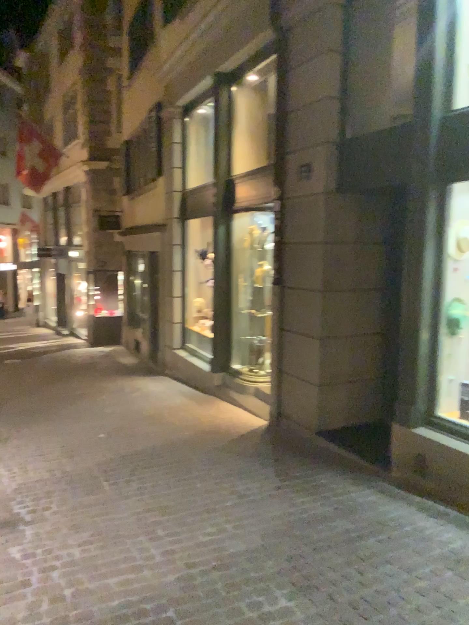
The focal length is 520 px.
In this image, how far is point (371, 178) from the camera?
4.62 m

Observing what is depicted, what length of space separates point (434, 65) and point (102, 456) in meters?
4.32

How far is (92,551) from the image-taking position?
3113 millimetres

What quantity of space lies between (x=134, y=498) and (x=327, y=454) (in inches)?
71.5

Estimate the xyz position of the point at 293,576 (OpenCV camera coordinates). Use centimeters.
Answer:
(32, 147, 281)

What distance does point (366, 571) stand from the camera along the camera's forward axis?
2.84m

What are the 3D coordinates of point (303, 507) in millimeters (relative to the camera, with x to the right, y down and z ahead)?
(492, 1434, 3680)

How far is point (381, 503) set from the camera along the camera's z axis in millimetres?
3717

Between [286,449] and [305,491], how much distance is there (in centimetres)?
96

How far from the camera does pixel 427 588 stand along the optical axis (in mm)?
2674

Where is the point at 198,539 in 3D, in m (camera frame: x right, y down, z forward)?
(-0.22, 1.46, 3.24)

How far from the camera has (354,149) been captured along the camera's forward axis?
4832 millimetres

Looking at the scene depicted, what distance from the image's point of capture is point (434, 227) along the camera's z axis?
389 centimetres

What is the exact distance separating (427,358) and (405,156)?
1634 mm

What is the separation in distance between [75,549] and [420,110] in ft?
12.8

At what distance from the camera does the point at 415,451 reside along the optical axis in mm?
4051

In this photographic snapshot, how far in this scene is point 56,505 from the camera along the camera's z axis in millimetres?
3830

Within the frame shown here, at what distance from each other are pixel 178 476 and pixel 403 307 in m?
2.31
